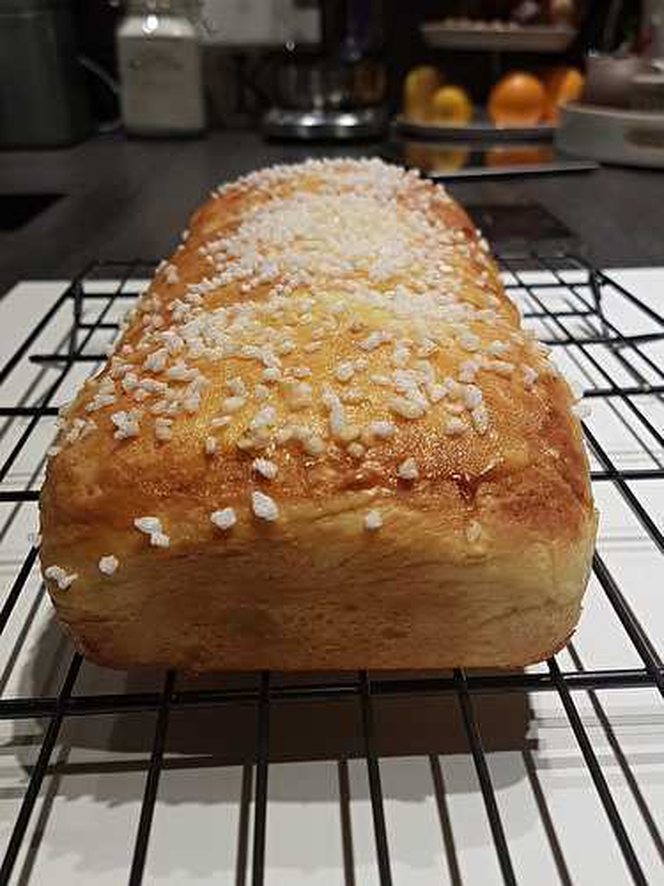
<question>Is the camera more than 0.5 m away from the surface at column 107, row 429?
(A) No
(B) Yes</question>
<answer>(B) Yes</answer>
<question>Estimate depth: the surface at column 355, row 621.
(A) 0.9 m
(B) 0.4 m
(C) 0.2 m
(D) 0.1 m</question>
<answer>(A) 0.9 m</answer>
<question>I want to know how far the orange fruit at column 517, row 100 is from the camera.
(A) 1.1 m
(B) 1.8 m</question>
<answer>(B) 1.8 m</answer>
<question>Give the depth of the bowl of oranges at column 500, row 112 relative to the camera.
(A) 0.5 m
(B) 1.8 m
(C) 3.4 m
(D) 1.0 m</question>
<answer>(B) 1.8 m</answer>
